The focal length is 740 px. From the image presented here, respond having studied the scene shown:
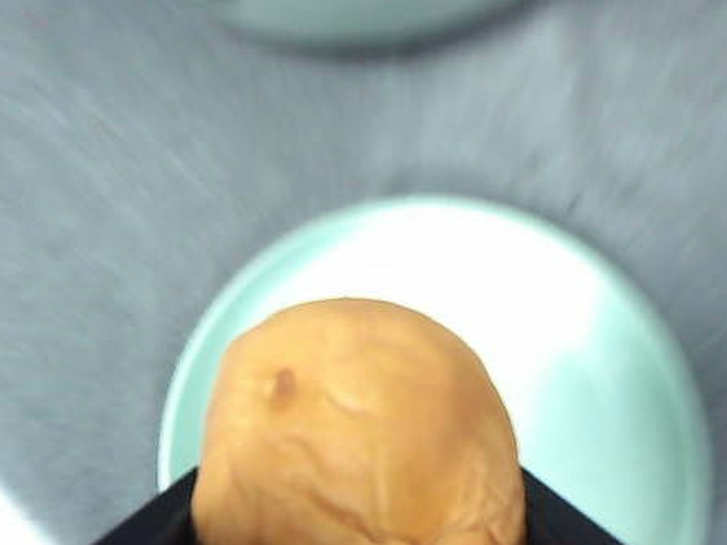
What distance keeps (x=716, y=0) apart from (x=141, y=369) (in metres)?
0.30

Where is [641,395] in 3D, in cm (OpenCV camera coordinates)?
(10.7, 4.8, 28.8)

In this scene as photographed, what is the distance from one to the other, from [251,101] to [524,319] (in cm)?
15.4

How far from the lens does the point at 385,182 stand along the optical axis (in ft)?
1.07

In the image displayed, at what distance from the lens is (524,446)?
0.29 metres

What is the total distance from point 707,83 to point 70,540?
1.085 feet

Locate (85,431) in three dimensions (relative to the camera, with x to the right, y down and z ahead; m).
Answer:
(-0.116, 0.066, 0.307)

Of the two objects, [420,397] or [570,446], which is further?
[570,446]

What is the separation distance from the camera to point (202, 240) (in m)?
0.32

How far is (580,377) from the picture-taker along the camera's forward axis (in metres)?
0.30

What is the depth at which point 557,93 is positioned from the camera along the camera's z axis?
1.095 ft

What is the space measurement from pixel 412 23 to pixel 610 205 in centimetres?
11.2

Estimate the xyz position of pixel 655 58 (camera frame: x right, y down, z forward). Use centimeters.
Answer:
(12.8, -9.3, 33.6)

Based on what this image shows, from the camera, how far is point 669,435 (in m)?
0.28

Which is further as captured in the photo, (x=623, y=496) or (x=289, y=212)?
(x=289, y=212)

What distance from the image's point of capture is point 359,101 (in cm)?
33.6

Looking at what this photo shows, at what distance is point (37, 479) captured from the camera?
0.996 ft

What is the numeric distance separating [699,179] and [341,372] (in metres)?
0.27

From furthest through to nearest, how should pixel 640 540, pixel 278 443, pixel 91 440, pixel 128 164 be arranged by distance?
pixel 128 164 > pixel 91 440 > pixel 640 540 > pixel 278 443

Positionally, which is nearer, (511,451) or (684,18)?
(511,451)

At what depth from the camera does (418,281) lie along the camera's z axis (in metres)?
0.31

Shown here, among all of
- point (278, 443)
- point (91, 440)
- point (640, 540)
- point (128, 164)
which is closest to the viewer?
point (278, 443)
